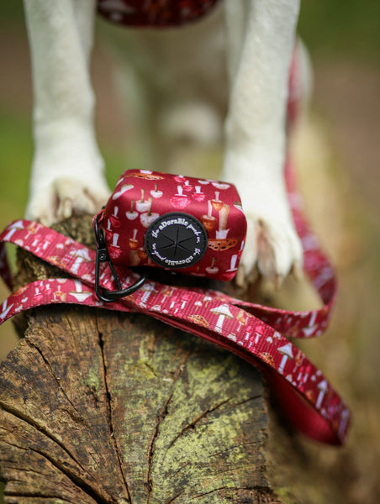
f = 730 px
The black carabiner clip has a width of 3 centimetres.
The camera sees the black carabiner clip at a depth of 41 centimetres.
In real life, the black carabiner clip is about 5 centimetres long.
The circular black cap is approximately 3 centimetres in width.
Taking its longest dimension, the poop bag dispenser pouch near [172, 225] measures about 8 centimetres.
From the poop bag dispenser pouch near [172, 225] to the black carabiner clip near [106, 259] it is 5 centimetres.
